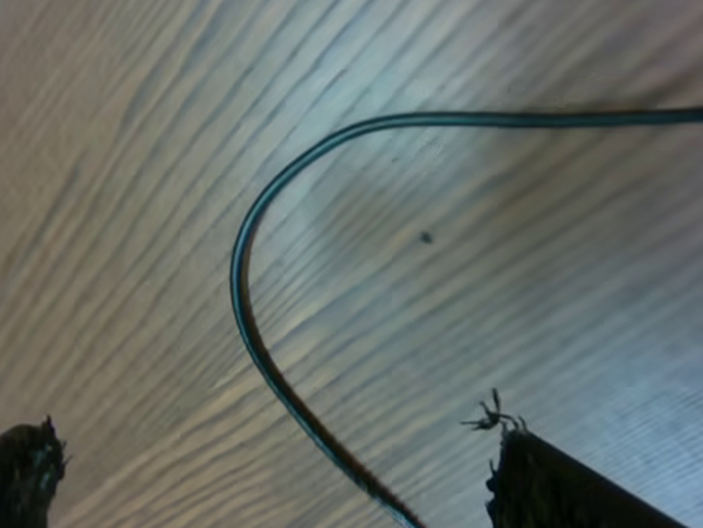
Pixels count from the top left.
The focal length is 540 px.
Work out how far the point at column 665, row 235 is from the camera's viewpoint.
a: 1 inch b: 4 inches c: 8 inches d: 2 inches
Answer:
c: 8 inches
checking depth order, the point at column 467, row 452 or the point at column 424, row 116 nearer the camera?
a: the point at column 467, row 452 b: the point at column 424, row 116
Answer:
b: the point at column 424, row 116
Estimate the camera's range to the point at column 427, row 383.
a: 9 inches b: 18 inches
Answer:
a: 9 inches
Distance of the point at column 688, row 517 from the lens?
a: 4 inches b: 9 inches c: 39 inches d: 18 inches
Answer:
b: 9 inches
